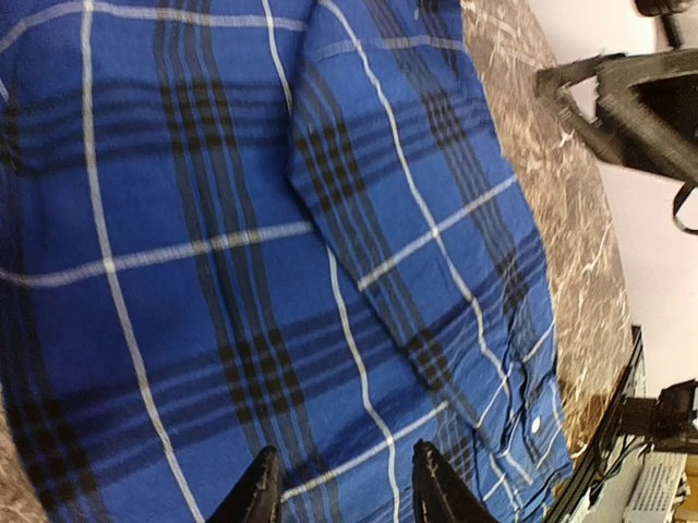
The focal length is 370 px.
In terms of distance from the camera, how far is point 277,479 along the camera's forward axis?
0.273 feet

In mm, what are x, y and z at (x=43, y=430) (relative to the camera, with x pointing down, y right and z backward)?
(60, -105, -94)

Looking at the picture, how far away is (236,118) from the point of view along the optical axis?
16.6 cm

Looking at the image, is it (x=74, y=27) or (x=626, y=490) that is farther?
(x=626, y=490)

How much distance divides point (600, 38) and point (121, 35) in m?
0.686

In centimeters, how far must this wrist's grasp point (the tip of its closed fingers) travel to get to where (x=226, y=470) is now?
8.1

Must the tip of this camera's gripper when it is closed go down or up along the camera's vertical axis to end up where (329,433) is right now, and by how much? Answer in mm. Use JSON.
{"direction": "down", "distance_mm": 32}

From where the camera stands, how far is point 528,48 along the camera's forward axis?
39.9cm

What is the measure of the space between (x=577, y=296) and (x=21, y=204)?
0.476 m

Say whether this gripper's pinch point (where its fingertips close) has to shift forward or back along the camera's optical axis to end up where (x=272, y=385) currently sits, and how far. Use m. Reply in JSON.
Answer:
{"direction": "forward", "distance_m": 0.070}

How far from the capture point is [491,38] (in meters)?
0.340

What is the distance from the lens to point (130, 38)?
0.133m

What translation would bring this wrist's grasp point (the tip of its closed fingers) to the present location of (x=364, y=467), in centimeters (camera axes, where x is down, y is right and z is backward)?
(5.4, 1.1, -8.5)

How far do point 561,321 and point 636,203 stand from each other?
36.5cm

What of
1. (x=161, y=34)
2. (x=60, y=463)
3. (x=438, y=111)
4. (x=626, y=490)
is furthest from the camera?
(x=626, y=490)

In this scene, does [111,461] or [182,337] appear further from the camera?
[182,337]

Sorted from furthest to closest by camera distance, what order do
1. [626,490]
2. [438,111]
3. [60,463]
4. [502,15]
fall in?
1. [626,490]
2. [502,15]
3. [438,111]
4. [60,463]

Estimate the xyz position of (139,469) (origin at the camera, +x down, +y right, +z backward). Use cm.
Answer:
(8.0, -7.7, -11.5)

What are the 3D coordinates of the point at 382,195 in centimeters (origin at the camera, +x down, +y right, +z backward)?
(-3.6, 2.3, -19.7)

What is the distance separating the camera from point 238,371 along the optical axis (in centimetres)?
15.5

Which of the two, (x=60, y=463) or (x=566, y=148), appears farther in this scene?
(x=566, y=148)

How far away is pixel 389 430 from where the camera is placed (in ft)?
0.629

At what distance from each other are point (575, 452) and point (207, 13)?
0.540 meters

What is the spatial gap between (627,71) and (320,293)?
0.170 metres

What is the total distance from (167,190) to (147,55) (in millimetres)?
68

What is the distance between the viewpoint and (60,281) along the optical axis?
0.113 meters

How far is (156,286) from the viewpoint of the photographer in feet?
0.452
